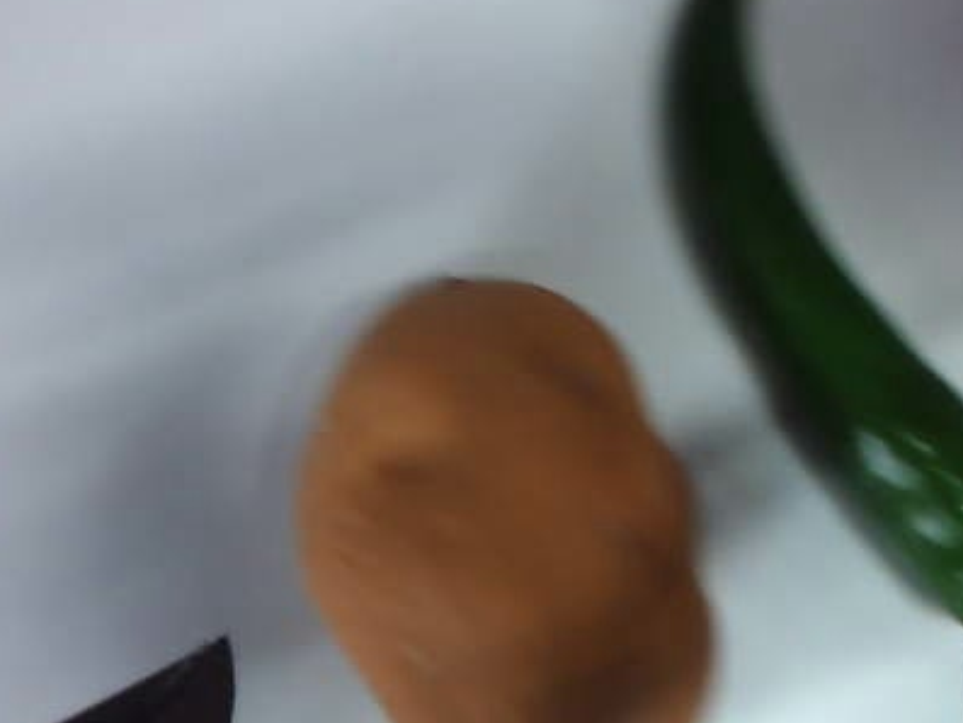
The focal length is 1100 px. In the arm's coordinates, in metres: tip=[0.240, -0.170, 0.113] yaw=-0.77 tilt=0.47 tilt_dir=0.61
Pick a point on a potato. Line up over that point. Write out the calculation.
Potato: pixel (498, 513)
Going straight down, the gripper lands at: (592, 658)
Gap right in the picture ≈ -0.013 m
Gap up in the picture ≈ 0.021 m
Picture right, in the arm's axes = (cos(yaw), sin(yaw)) = (cos(-0.77), sin(-0.77)) = (0.718, -0.696)
Picture up, in the arm's axes = (-sin(yaw), cos(yaw)) = (0.696, 0.718)
Move = gap right × picture right + gap up × picture up = -0.013 × (0.718, -0.696) + 0.021 × (0.696, 0.718) = (0.005, 0.024) m
Goal = tip + move = (0.240, -0.170) + (0.005, 0.024) = (0.245, -0.146) m
Length of the move = √(0.005² + 0.024²) = 0.025 m
Lined up to begin with (within 0.02 m)? 0.025 ≥ 0.02, so no
